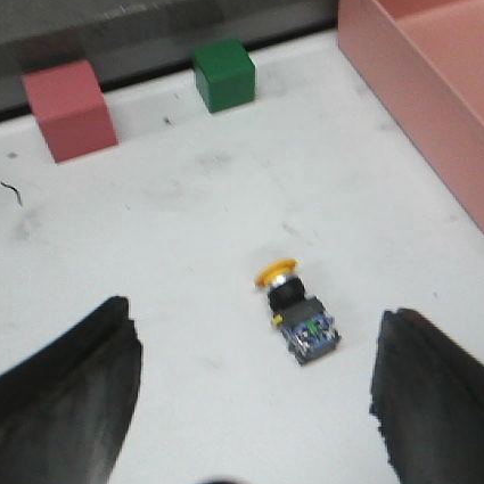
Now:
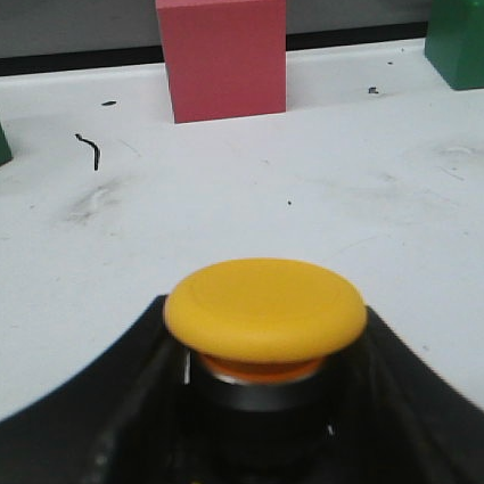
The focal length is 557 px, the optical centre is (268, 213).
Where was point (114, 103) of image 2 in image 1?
[16, 154]
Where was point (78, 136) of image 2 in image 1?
[2, 183]
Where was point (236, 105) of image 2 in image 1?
[89, 149]
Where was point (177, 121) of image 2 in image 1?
[57, 162]
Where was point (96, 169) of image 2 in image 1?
[21, 204]
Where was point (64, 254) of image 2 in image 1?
[23, 258]
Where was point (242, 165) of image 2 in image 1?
[100, 188]
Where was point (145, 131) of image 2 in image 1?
[40, 173]
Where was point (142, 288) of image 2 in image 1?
[67, 268]
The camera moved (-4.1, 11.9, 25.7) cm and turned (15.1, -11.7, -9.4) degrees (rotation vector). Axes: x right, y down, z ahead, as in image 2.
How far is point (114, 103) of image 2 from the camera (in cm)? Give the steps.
Match in image 1: (16, 154)
Lens distortion: small
Without the rotation = (16, 154) rotated by (-15.1, 11.7, 9.4) degrees = (144, 272)
Shift in y = 272 - 103 = 169 px
Pixels from centre = 272 - 213 = 59 px
Depth = (focal length × move down - pixels from centre × move ahead) / shift = (557 × 11.9 - 59 × 25.7) / 169 = (6628.3 - 1516.3) / 169 = 5112 / 169 = 30.2 cm
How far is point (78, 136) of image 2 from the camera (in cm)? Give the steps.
Match in image 1: (2, 183)
Lens distortion: small
Without the rotation = (2, 183) rotated by (-15.1, 11.7, 9.4) degrees = (125, 296)
Shift in y = 296 - 136 = 160 px
Pixels from centre = 296 - 213 = 83 px
Depth = (focal length × move down - pixels from centre × move ahead) / shift = (557 × 11.9 - 83 × 25.7) / 160 = (6628.3 - 2133.1) / 160 = 4495.2 / 160 = 28.1 cm
